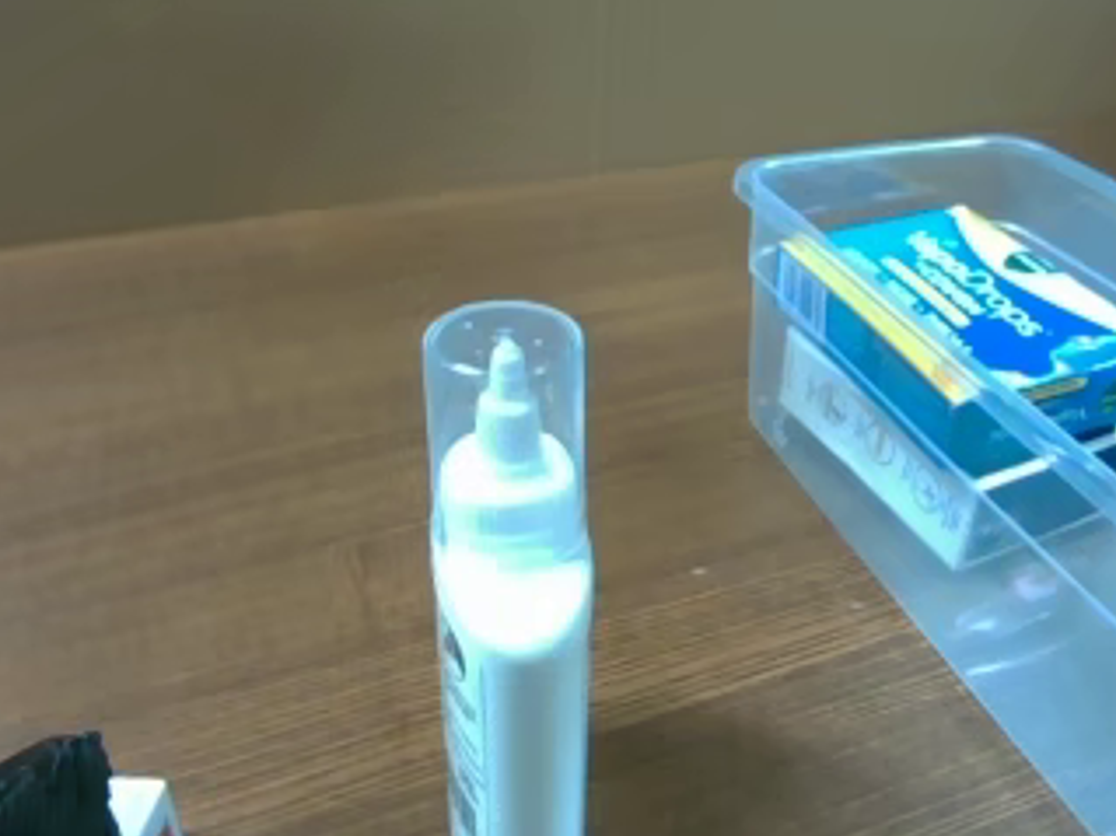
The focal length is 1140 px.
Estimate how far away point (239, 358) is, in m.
0.463
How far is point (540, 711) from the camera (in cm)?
21.7
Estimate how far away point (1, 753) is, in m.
0.291
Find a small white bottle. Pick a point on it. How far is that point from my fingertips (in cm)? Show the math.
Where the fingertips would meet: at (654, 797), depth ≈ 9.5 cm
Small white bottle: at (505, 355), depth ≈ 20.3 cm
Forward = object depth - fingertip depth = 20.3 - 9.5 = 10.8 cm
Right of the fingertips ≈ -2.8 cm
Down from the fingertips ≈ -4.1 cm
Straight-line distance = √(forward² + right² + down²) = √(10.8² + (-2.8)² + (-4.1)²) = 11.9 cm
